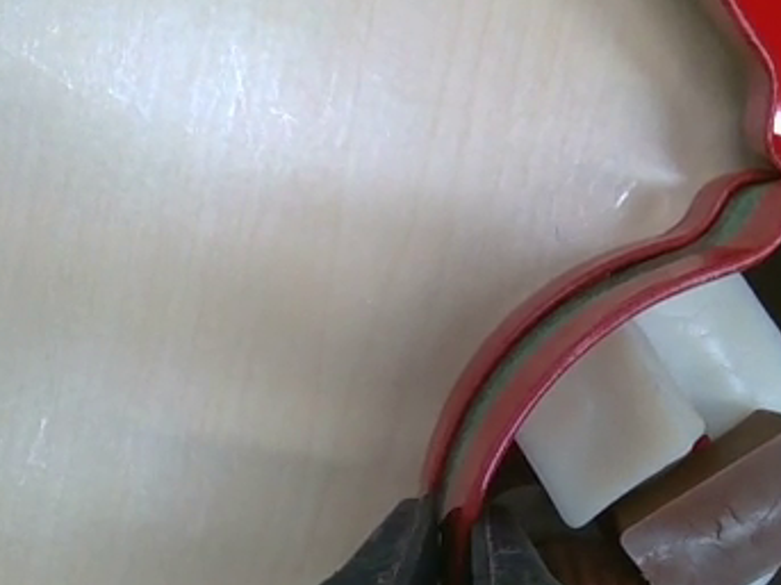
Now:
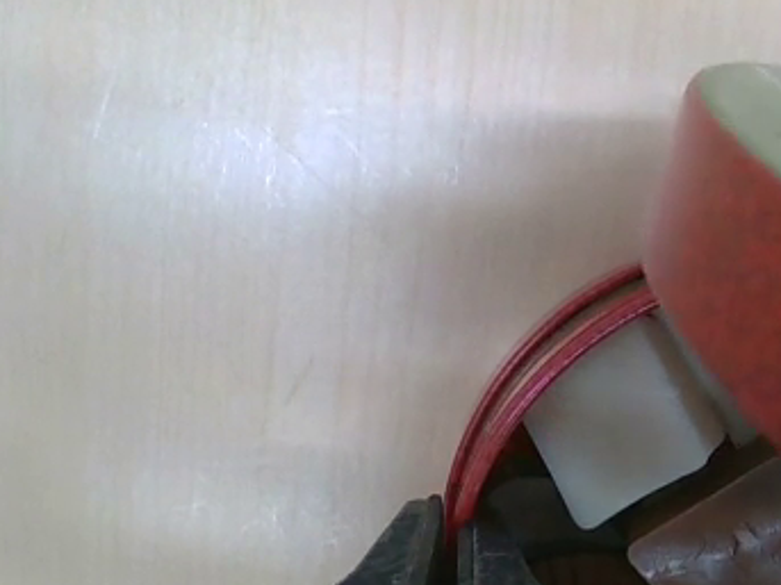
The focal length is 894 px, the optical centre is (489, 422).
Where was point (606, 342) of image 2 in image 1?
moved
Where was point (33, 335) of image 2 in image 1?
out of view
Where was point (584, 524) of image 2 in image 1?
moved
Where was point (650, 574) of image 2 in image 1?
moved
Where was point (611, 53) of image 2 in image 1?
out of view
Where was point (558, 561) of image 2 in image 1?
moved
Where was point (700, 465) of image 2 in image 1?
moved
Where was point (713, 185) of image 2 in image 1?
moved
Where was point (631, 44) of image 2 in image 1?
out of view
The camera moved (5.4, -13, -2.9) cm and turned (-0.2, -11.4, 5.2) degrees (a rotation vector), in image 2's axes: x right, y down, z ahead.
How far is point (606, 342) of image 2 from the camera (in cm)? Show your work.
Same point in image 1: it moved, so can't triangulate
Depth by eye ≈ 13.2 cm
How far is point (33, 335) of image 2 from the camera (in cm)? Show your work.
Same point in image 1: out of view, so can't triangulate
Depth by eye ≈ 16.1 cm
